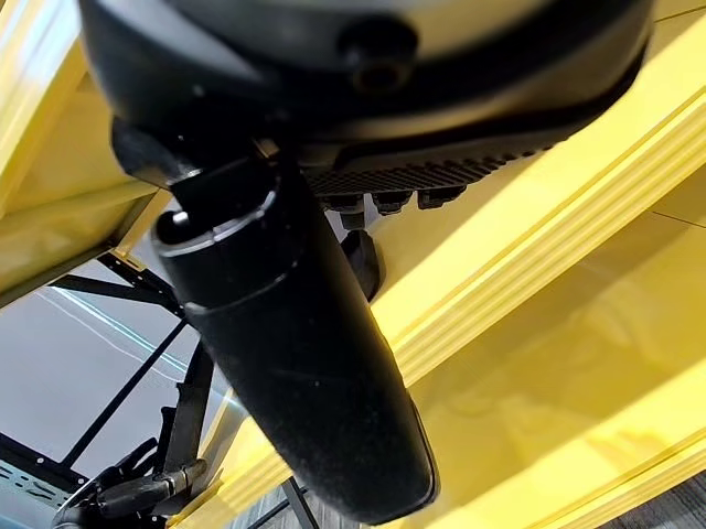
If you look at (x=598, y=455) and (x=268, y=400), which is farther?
(x=598, y=455)

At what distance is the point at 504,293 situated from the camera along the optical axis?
283 mm

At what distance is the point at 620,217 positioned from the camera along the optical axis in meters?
0.256

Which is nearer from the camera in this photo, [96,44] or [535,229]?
[96,44]

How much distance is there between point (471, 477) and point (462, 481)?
0.017 meters

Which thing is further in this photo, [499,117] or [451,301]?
[451,301]

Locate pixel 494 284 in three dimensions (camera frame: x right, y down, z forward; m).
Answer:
(0.121, 0.008, 0.281)

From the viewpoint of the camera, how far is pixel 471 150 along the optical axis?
0.063m

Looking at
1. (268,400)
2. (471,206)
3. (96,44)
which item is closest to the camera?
(96,44)

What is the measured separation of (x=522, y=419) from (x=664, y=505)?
204 mm

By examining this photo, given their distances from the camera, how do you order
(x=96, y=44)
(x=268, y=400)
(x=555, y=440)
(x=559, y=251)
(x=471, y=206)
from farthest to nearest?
(x=555, y=440) > (x=471, y=206) > (x=559, y=251) > (x=268, y=400) > (x=96, y=44)

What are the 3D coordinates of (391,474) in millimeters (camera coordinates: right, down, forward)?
(9, 46, 77)

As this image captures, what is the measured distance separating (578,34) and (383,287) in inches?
14.93

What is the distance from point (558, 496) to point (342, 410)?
1.684 ft

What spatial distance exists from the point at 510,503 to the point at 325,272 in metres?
0.559

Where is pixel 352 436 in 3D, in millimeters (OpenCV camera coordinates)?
(0, 34, 70)

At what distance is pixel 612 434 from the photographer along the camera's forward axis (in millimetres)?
421

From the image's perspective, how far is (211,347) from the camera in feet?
0.204

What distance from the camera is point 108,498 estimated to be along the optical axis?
0.368 metres

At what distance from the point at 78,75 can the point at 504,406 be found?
660mm

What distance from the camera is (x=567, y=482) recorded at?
0.426 metres

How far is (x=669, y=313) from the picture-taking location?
0.451m

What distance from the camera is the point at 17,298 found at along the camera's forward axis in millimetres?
493
